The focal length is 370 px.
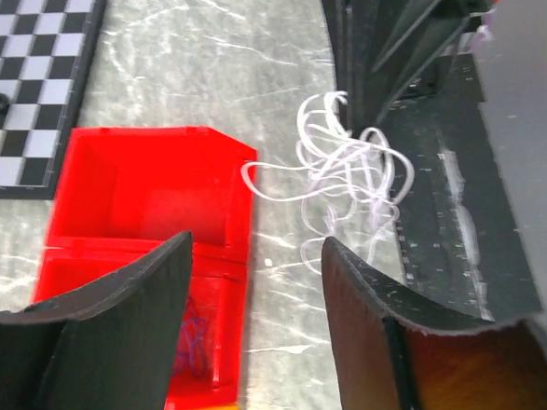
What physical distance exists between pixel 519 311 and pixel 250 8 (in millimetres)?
468

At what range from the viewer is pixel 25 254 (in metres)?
0.408

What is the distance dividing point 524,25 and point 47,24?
1.988 ft

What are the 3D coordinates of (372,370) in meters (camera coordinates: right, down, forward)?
(0.020, 0.034, 0.075)

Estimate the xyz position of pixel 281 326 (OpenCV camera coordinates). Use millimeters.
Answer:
(8, 120, 361)

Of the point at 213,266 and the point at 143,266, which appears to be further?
the point at 213,266

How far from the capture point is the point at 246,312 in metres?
0.368

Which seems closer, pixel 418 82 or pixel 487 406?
pixel 487 406

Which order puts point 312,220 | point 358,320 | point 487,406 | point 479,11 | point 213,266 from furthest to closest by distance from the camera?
point 312,220 > point 213,266 > point 479,11 > point 358,320 > point 487,406

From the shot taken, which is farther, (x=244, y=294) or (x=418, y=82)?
(x=418, y=82)

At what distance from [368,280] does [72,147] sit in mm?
346

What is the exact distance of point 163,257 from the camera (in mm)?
113

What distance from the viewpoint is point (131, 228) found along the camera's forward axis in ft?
1.319

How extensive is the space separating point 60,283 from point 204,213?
15.2cm

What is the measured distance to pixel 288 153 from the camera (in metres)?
0.414

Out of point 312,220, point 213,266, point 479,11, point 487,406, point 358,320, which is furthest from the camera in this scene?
point 312,220

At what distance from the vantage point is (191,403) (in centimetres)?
28.7

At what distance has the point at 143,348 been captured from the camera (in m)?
0.094

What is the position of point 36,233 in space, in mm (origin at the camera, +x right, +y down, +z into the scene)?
(-273, 33, 414)

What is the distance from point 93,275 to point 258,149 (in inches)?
8.66

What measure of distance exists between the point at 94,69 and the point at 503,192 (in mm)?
513

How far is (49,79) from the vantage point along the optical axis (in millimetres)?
452

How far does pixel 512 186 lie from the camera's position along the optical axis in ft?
1.234
